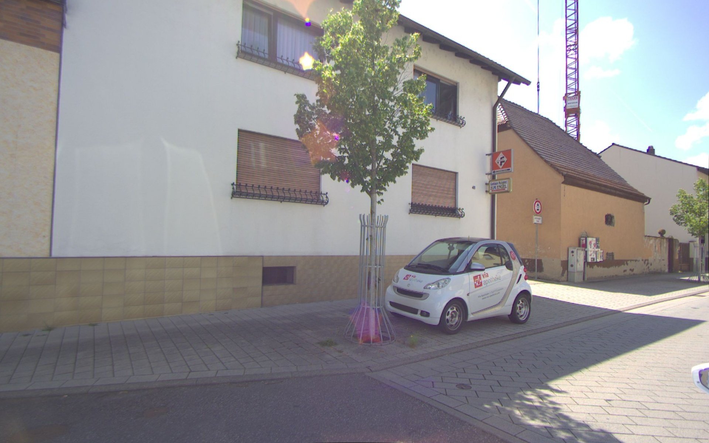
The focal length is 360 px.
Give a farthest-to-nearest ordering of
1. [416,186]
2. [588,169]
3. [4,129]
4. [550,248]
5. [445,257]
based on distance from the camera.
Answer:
[588,169], [550,248], [416,186], [445,257], [4,129]

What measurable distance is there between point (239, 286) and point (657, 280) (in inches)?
690

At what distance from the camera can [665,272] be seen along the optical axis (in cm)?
2009

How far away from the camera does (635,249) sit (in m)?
20.4

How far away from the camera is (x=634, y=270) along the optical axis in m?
20.2

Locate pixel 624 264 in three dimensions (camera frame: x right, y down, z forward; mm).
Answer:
(14363, 2080, 19498)

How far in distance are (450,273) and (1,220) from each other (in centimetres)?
686

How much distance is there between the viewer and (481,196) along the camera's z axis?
12.1 metres

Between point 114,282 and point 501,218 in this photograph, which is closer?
point 114,282

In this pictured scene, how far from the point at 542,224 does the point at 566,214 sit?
107 centimetres

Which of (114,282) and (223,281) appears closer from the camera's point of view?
(114,282)

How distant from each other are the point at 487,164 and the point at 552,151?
736 cm

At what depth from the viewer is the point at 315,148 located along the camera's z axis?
561cm

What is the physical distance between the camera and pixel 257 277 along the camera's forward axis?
7.50 meters

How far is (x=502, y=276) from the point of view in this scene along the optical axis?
22.1ft

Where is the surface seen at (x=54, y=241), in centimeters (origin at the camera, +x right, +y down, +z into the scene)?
(-474, 26, 569)

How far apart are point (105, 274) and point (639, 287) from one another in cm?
1630

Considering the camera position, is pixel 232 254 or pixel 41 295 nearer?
pixel 41 295

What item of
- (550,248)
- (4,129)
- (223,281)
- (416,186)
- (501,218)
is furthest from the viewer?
(501,218)

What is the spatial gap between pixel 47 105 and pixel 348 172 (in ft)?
15.7

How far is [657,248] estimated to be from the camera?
22560 mm

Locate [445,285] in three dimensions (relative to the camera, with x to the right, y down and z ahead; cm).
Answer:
(143, 97, 591)

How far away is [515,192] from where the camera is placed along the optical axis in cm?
1669
